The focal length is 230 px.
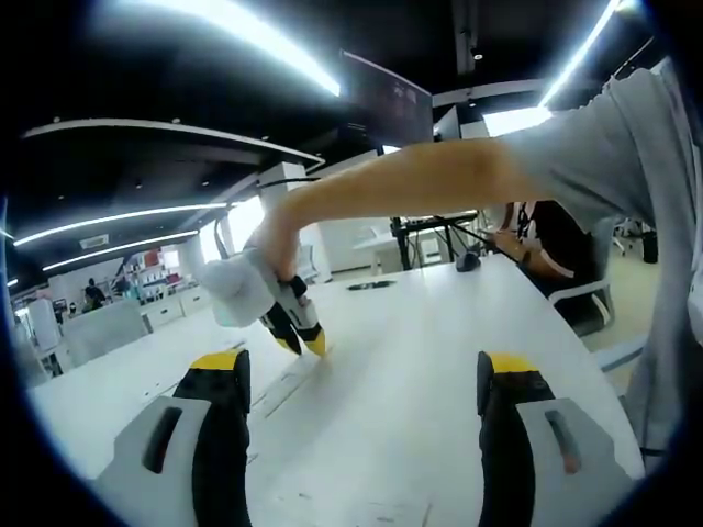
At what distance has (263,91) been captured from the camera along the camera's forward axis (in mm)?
2122

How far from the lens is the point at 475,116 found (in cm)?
343.5

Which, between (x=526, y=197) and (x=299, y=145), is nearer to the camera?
(x=526, y=197)

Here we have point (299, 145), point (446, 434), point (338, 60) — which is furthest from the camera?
point (299, 145)

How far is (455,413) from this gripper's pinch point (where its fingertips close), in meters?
0.13

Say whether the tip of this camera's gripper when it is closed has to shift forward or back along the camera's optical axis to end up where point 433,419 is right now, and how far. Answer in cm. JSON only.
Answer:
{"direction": "forward", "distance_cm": 3.6}

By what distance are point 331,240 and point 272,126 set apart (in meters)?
2.61

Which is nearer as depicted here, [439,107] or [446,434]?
[446,434]

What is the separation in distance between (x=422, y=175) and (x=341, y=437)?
0.873 ft

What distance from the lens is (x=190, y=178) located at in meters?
3.18

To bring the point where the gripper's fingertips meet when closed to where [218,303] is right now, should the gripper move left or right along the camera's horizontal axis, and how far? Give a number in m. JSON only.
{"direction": "left", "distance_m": 0.146}

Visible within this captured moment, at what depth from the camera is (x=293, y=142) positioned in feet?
11.83

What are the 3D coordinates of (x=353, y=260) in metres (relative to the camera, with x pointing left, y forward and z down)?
(0.168, 4.770, 0.074)

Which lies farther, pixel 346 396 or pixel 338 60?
pixel 338 60

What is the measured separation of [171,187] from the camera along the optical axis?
3.05 m

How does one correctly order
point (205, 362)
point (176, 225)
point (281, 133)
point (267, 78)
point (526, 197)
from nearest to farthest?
point (205, 362) < point (526, 197) < point (267, 78) < point (281, 133) < point (176, 225)

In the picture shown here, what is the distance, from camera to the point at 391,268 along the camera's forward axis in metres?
2.10

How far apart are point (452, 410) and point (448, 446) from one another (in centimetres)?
4.2

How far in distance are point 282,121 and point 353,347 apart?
3.56m

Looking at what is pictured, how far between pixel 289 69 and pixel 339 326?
2.83 metres

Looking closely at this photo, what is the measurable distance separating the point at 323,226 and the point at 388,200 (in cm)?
471.5

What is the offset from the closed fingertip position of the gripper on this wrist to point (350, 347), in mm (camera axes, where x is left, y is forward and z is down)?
(13, 213, 88)

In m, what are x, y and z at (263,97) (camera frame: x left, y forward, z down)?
(1.232, 2.219, -2.005)

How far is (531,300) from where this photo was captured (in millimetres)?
306

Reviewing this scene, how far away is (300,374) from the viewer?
282mm

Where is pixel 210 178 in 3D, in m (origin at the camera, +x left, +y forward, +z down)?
(2.856, 3.549, -1.489)

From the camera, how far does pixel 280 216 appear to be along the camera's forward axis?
259 mm
